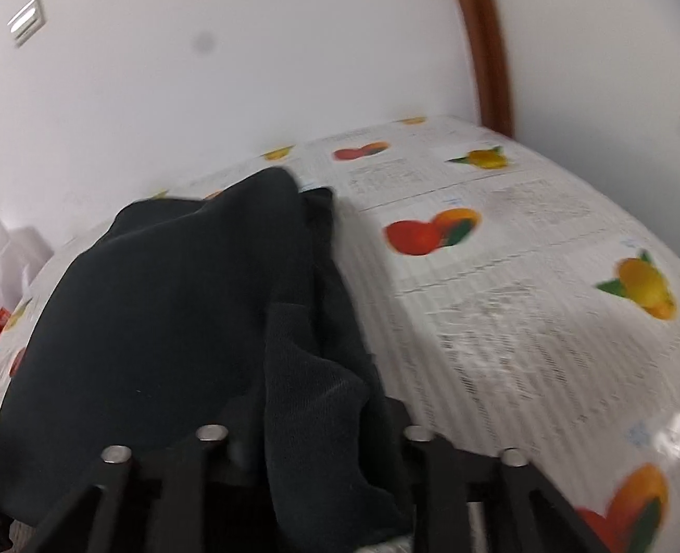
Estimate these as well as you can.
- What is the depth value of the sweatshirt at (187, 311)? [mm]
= 153
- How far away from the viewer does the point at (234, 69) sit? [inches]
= 17.2
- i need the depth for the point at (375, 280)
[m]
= 0.220
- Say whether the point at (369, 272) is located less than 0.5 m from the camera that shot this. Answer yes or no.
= Yes
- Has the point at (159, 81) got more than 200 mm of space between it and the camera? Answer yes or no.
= Yes
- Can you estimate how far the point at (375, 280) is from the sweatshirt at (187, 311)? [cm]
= 12.5
